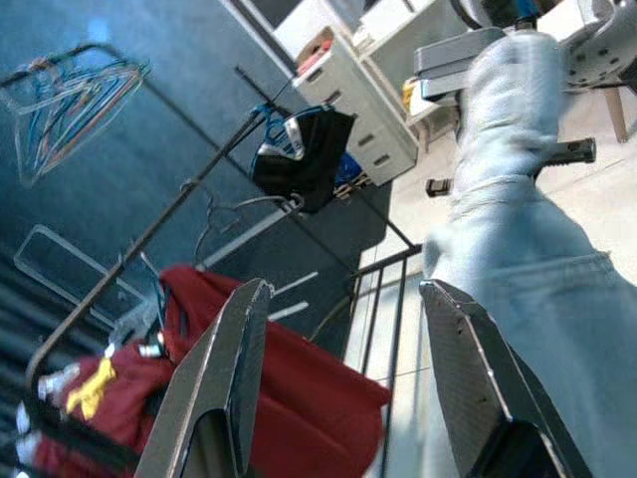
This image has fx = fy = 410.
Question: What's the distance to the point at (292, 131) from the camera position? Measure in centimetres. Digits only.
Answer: 103.8

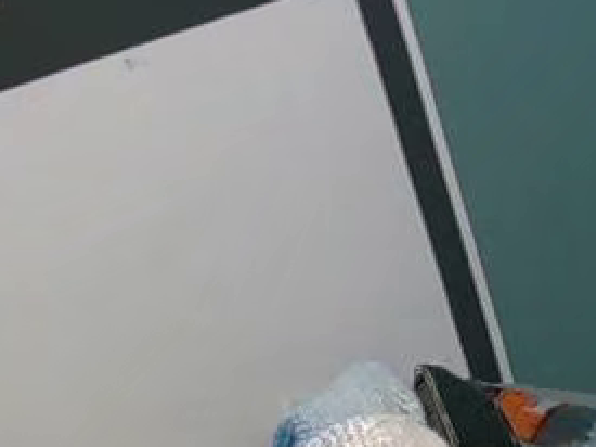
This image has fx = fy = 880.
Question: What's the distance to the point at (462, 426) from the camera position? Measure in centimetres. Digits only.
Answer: 8.6

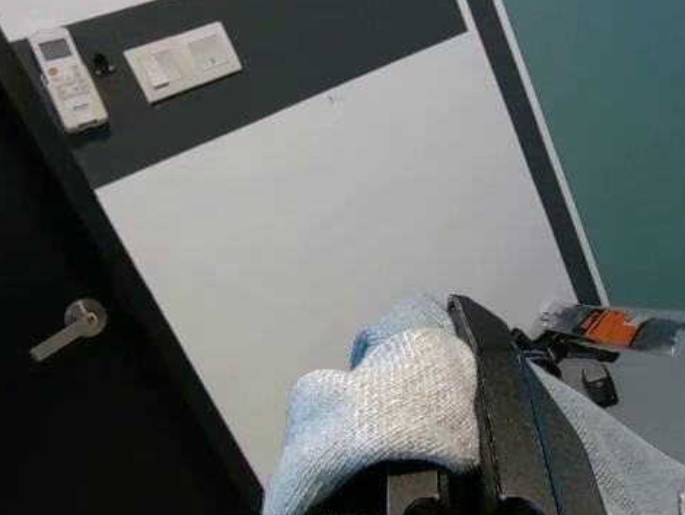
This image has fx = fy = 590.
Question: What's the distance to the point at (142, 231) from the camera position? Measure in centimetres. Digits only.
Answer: 90.3

